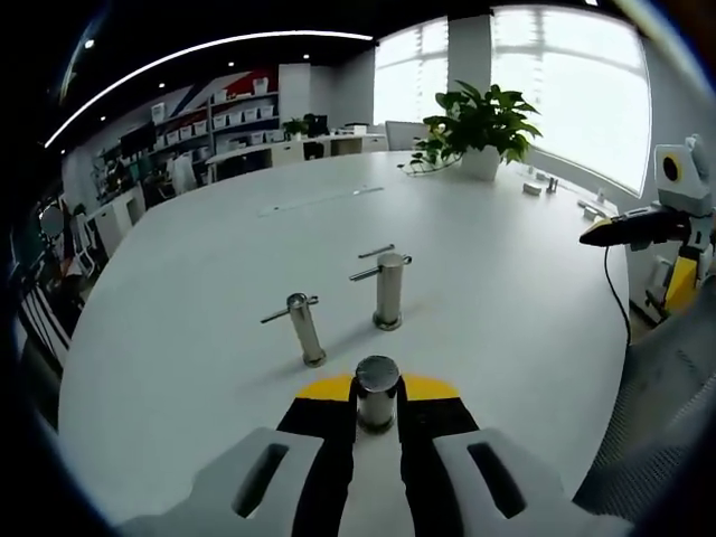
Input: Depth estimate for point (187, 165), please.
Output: 274.8 cm
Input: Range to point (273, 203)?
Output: 48.2 cm
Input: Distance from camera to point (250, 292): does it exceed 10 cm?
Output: yes
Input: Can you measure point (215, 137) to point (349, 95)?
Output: 297.0 cm
